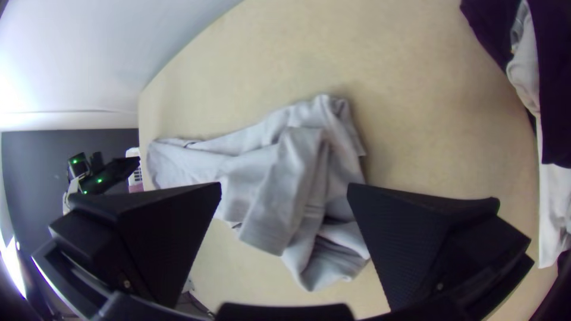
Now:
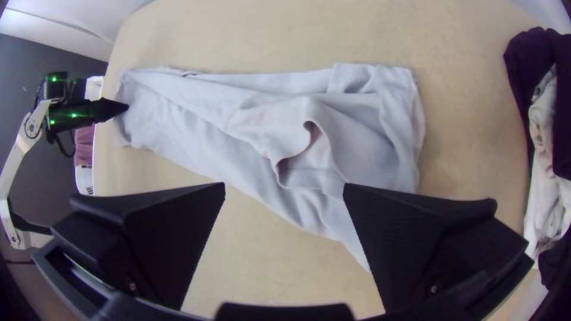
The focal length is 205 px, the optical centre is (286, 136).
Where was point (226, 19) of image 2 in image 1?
[201, 89]
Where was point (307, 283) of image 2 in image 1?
[309, 294]
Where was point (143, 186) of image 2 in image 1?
hidden
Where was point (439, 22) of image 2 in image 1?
[364, 14]
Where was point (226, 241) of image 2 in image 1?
[248, 264]
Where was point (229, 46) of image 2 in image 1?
[208, 112]
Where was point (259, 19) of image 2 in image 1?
[220, 83]
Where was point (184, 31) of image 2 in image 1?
[179, 104]
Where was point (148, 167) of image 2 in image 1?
hidden
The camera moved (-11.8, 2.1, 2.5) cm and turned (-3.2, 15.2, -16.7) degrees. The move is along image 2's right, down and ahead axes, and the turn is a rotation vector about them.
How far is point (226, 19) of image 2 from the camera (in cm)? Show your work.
Same point in image 1: (201, 89)
Lens distortion: too large to triangulate
Estimated depth: about 27.3 cm
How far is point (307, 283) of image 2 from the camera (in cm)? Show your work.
Same point in image 1: (309, 294)
Lens distortion: too large to triangulate
Estimated depth: about 20.7 cm
